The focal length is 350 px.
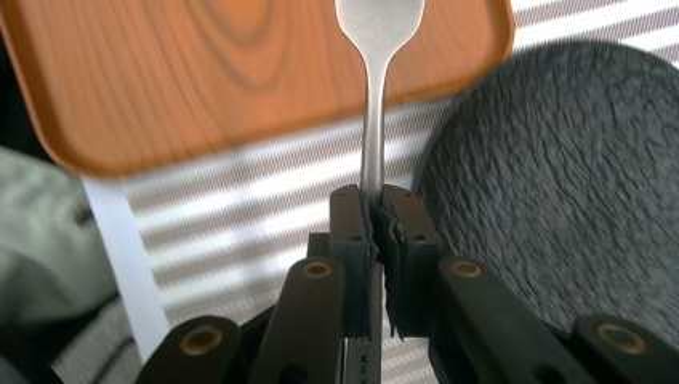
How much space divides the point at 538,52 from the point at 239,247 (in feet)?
0.670

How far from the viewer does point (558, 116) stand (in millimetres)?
205

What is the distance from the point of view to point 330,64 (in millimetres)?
204

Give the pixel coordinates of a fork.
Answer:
(372,96)

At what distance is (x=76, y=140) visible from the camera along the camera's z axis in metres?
0.193

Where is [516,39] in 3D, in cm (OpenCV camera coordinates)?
(11.0, -9.5, 21.5)

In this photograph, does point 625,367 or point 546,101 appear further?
point 546,101

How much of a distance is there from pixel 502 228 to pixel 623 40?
0.476 feet

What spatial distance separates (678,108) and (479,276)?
23.3 centimetres

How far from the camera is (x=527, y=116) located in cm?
20.1

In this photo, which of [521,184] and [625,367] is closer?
[625,367]

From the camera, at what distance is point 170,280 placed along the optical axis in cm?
20.5

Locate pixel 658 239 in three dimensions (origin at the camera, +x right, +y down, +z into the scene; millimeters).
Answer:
(201, 30, 217)

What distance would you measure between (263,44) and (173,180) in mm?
94

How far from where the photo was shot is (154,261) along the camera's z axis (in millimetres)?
203

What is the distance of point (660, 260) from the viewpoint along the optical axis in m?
0.217

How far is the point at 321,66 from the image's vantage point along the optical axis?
20.4 cm
